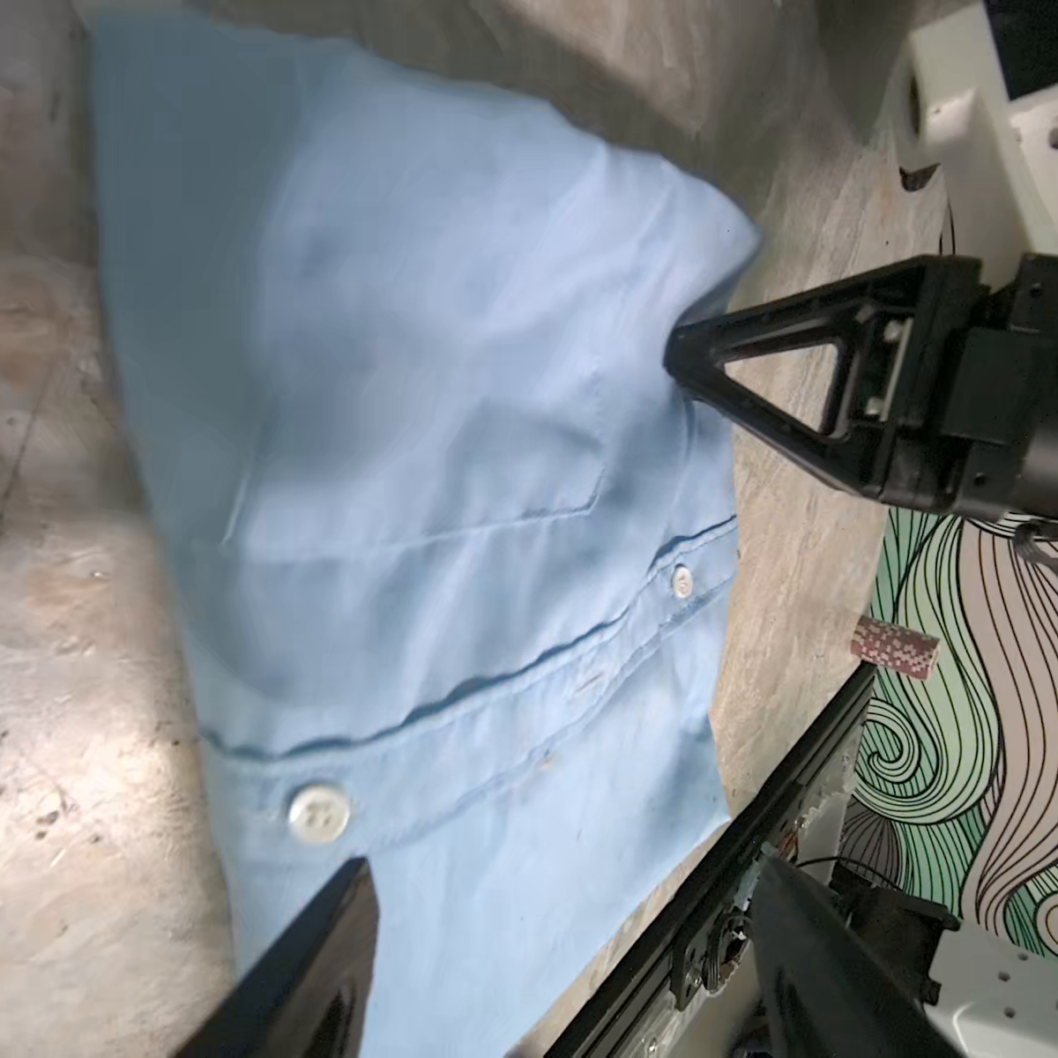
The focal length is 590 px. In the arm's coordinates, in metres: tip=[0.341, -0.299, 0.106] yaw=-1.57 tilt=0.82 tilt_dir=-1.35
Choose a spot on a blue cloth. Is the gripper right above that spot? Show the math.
Blue cloth: pixel (403, 280)
Where the gripper would land: (350, 713)
Gap right in the picture: about 0.015 m
Gap up in the picture: about 0.088 m
Picture right, in the arm's axes = (cos(yaw), sin(yaw)) = (cos(-1.57), sin(-1.57)) = (0.001, -1.000)
Picture up, in the arm's axes = (-sin(yaw), cos(yaw)) = (1.000, 0.001)
Move = gap right * picture right + gap up * picture up = 0.015 * (0.001, -1.000) + 0.088 * (1.000, 0.001) = (0.088, -0.015) m
Target = tip + move = (0.341, -0.299) + (0.088, -0.015) = (0.429, -0.314) m
Distance to move = sqrt(0.088^2 + (-0.015)^2) = 0.089 m
Lined up (within 0.02 m)? 0.089 >= 0.02, so no
